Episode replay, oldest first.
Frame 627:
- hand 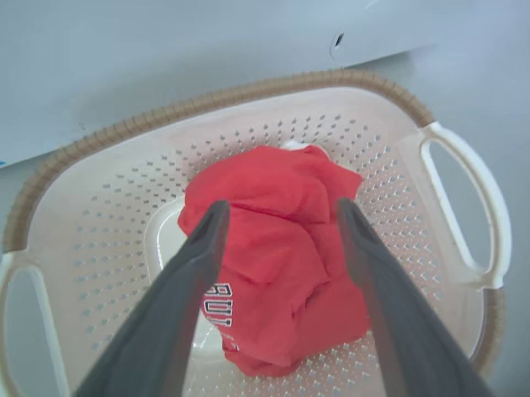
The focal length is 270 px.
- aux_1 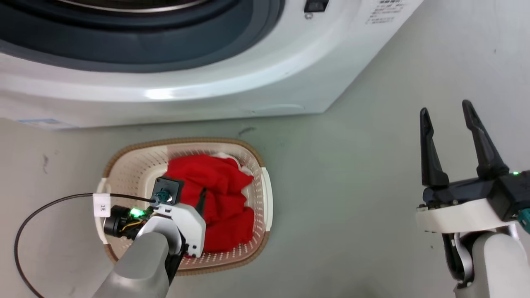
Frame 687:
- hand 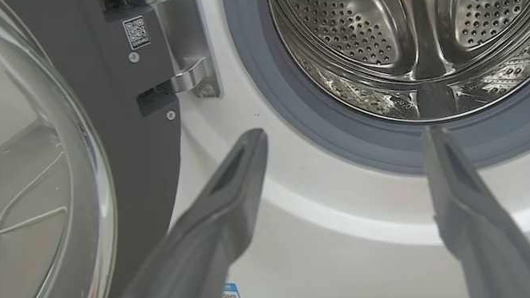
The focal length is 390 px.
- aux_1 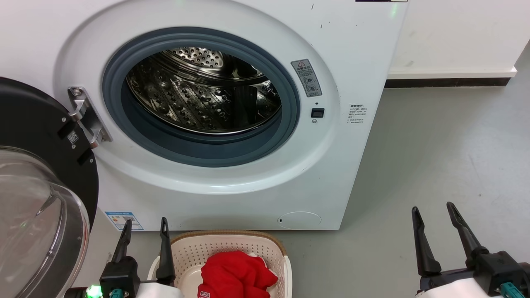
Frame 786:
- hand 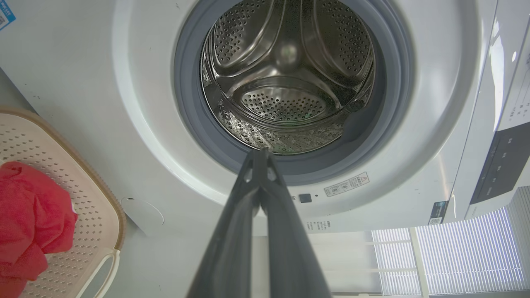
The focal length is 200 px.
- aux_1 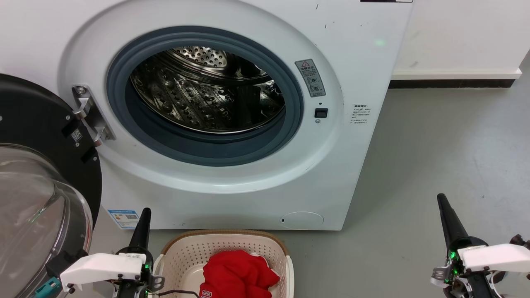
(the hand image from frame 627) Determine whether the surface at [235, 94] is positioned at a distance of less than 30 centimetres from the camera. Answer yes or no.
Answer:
yes
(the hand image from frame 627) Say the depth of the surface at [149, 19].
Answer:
18.2 centimetres
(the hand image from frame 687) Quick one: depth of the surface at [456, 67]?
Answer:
66.8 centimetres
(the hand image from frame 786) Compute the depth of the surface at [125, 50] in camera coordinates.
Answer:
28.9 centimetres
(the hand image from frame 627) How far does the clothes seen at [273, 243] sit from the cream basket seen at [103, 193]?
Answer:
14.2 centimetres
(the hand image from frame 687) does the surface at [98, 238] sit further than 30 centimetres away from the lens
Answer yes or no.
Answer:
no
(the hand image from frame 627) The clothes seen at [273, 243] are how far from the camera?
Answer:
21.8 centimetres
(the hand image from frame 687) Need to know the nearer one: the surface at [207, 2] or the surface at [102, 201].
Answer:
the surface at [102, 201]
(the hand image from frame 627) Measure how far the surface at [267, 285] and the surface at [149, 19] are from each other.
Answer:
20.7 centimetres
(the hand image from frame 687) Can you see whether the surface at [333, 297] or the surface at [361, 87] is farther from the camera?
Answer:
the surface at [361, 87]
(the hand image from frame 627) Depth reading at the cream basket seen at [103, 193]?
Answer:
22.9 centimetres
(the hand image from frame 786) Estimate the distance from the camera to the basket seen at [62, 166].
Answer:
32.9 centimetres
